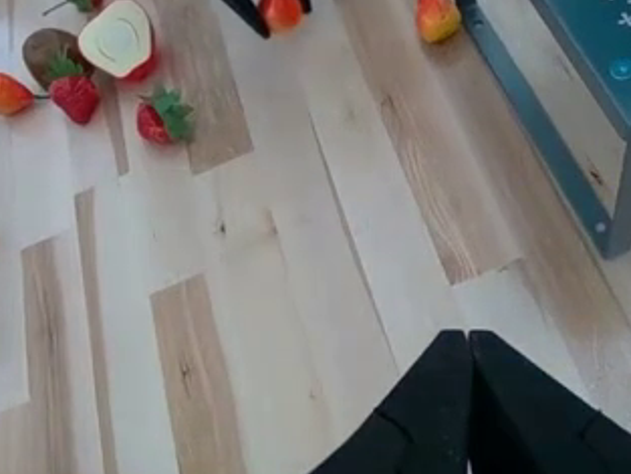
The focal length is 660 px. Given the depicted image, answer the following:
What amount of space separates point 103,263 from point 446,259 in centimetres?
22.7

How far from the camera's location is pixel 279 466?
353 millimetres

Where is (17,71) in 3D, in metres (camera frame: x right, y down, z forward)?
(-0.238, -0.134, 0.568)

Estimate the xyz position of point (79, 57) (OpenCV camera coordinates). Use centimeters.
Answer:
(-17.3, -13.4, 51.9)

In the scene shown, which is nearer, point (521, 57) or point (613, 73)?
point (613, 73)

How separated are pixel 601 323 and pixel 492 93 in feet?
0.54

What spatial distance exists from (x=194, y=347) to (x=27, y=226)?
0.564 ft

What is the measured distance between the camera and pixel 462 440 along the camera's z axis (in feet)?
0.22

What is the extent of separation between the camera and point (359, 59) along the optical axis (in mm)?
459

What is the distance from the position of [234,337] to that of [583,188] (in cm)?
22.2

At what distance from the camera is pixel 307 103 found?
0.46 m

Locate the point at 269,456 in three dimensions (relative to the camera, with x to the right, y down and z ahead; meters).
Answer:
(-0.024, 0.118, 0.357)

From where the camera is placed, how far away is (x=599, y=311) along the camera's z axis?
329 mm

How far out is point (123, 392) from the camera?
405mm

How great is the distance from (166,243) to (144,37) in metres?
0.16

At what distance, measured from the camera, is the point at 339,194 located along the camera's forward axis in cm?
41.5

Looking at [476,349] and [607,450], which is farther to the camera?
[476,349]

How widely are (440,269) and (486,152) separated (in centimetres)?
8.1

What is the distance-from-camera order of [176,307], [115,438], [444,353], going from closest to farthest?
[444,353]
[115,438]
[176,307]

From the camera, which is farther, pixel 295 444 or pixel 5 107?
pixel 5 107

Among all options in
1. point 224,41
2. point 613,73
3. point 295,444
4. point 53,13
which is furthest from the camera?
point 53,13

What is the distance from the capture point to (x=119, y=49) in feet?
1.65

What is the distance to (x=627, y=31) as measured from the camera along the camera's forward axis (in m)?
0.24
